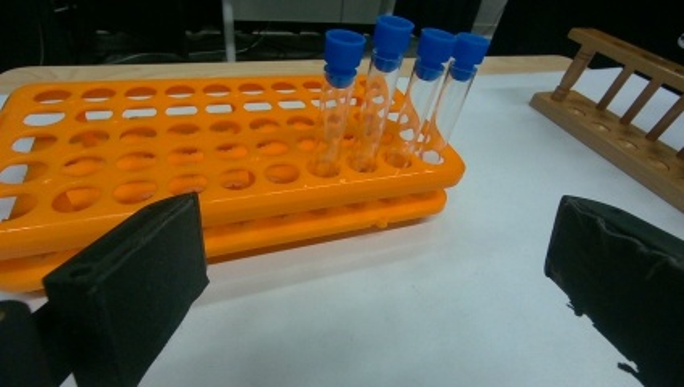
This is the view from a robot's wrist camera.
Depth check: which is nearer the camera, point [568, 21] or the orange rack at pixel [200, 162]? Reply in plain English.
Looking at point [568, 21] and the orange rack at pixel [200, 162], the camera sits closer to the orange rack at pixel [200, 162].
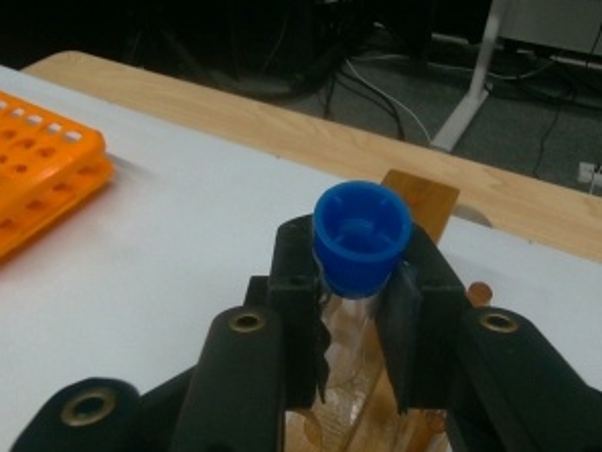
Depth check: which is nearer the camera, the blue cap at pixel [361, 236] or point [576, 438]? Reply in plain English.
Looking at the blue cap at pixel [361, 236] and point [576, 438], the camera sits closer to point [576, 438].
